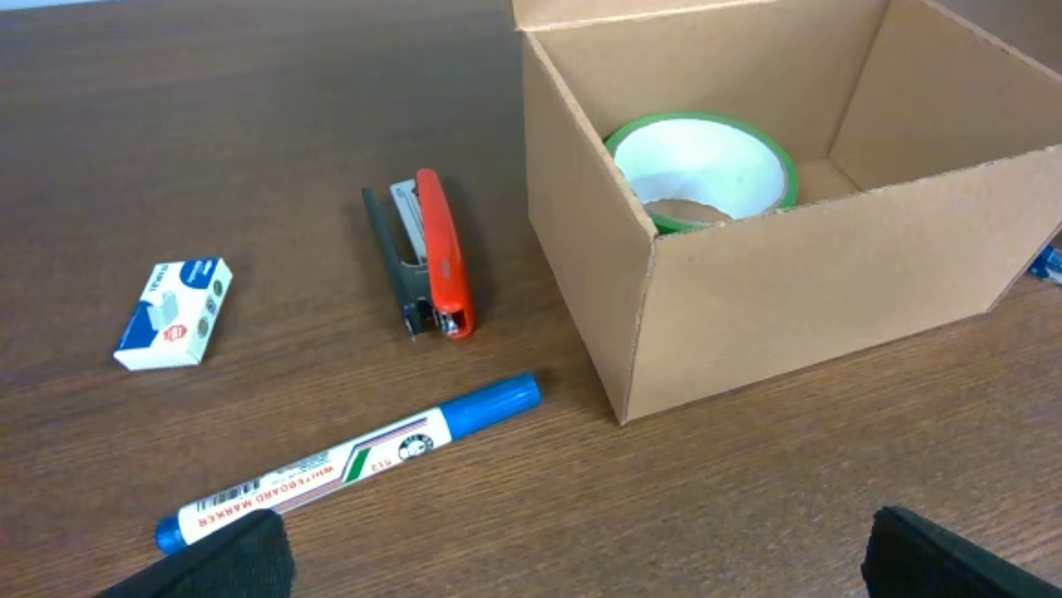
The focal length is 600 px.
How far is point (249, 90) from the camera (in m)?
0.390
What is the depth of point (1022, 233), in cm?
23.8
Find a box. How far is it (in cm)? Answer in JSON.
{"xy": [180, 302], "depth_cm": 25.4}
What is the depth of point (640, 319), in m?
0.190
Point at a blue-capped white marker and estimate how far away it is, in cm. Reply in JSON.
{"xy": [359, 458], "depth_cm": 21.4}
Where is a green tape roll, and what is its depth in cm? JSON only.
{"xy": [691, 156], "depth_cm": 28.1}
